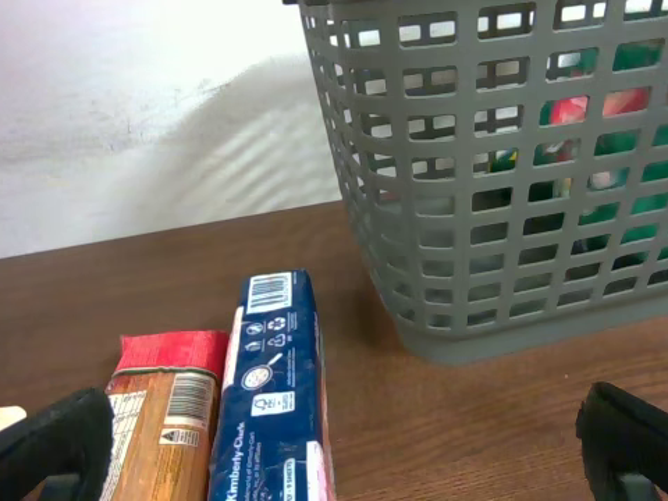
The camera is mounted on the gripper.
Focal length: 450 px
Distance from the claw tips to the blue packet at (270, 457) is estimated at 5.1 in.
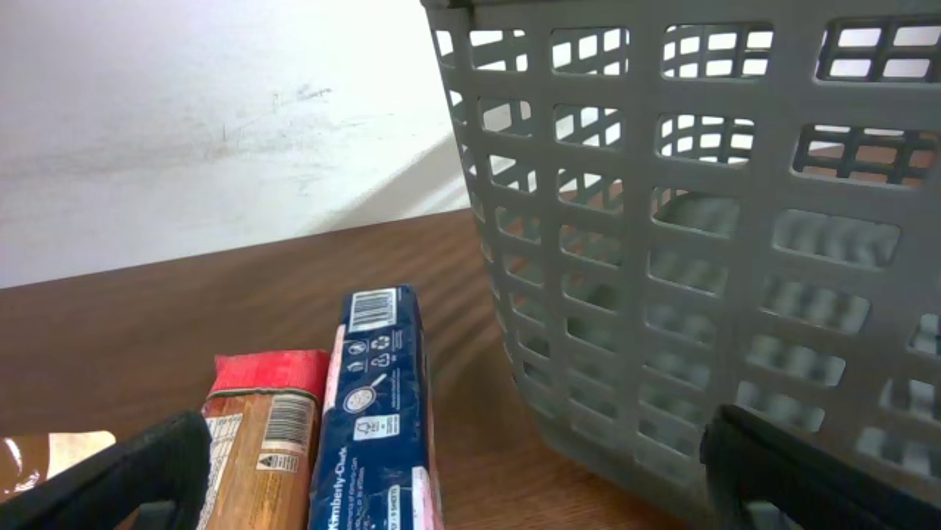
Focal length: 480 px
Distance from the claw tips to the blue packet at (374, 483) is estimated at 5.2 in.
